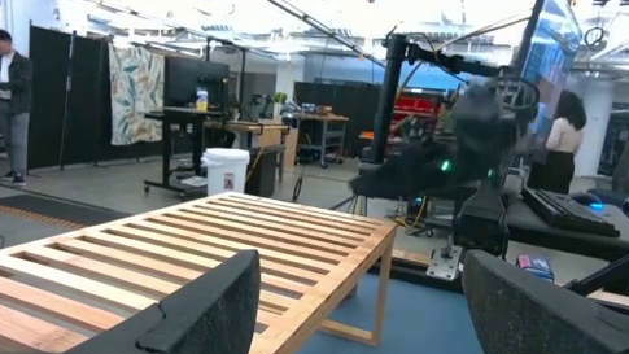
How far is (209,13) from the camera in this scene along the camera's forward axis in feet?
17.285

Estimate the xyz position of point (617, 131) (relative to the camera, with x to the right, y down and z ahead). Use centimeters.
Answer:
(329.6, -49.2, 445.6)

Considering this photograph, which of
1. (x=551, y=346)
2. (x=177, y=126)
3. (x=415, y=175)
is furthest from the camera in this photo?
(x=177, y=126)

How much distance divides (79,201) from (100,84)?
1.888 meters

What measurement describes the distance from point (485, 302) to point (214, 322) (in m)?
0.059

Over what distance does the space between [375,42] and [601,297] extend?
4737mm

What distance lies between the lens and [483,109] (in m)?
0.517

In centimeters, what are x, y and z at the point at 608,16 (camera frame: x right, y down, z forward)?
(304.5, -166.1, 429.0)

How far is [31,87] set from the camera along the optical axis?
4.536 metres

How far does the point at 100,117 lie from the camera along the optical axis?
518.5cm

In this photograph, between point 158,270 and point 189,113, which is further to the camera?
point 189,113

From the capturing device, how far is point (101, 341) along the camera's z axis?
0.061m

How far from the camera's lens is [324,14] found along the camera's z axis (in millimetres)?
5116

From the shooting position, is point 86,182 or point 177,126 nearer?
point 177,126

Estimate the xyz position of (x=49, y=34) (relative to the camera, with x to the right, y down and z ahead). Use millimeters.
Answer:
(-2837, -1527, 4613)

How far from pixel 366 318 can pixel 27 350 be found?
475 mm

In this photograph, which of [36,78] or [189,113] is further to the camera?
[36,78]

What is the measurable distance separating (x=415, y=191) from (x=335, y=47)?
4.966 m

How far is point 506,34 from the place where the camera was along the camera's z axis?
479.0cm

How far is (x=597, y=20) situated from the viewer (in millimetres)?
4346

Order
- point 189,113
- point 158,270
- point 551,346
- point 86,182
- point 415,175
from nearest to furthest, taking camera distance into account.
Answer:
point 551,346 < point 158,270 < point 415,175 < point 189,113 < point 86,182

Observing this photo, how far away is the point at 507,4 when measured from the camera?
181.92 inches

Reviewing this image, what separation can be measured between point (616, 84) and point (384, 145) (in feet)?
14.700
